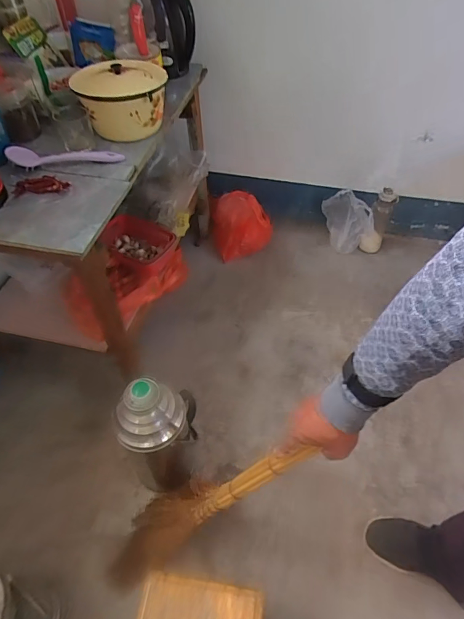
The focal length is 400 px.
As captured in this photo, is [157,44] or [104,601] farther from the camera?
[157,44]

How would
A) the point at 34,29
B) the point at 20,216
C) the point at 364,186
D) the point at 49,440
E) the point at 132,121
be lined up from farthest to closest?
the point at 364,186 > the point at 49,440 > the point at 34,29 > the point at 132,121 > the point at 20,216

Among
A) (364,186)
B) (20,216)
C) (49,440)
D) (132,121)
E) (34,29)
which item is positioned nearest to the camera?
(20,216)

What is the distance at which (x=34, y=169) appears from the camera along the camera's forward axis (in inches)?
32.11

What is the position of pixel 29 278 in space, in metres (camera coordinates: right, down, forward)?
(-0.509, -0.078, 1.008)

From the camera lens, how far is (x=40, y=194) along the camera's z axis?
771 mm

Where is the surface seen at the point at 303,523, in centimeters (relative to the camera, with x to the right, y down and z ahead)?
(16.9, 50.9, 95.3)

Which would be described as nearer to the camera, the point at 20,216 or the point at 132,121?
the point at 20,216

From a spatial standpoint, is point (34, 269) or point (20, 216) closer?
point (20, 216)

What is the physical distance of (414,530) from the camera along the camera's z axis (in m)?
0.913

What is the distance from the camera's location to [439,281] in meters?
0.363

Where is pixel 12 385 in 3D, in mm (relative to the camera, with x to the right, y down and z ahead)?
(-595, 206, 1091)

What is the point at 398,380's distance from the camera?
44.0 cm

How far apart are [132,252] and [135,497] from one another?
0.645 m

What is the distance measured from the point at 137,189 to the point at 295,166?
1.905 ft

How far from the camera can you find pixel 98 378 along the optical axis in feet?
3.648

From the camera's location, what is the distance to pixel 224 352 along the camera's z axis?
3.957 feet

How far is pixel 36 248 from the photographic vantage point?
2.226ft

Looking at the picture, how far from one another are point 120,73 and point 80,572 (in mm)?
1076

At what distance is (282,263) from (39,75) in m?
0.958

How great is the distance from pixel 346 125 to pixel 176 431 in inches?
39.64

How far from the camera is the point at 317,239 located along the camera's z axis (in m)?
1.557

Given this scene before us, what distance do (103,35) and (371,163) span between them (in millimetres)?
913
